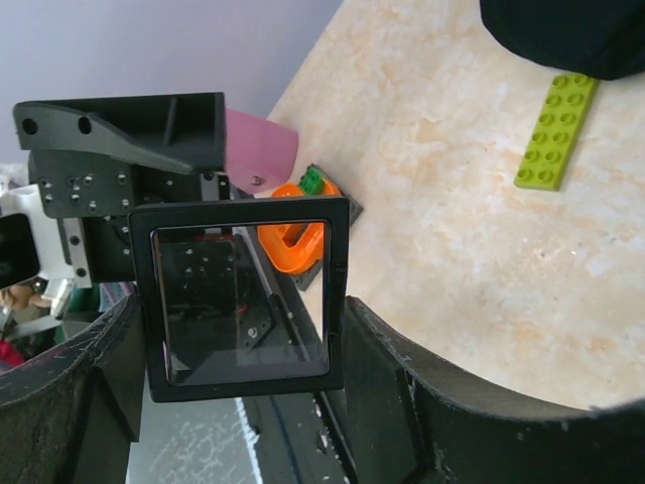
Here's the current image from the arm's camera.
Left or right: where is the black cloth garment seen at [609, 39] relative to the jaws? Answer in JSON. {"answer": "right"}
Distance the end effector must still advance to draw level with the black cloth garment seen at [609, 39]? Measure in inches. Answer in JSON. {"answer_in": 8.9}
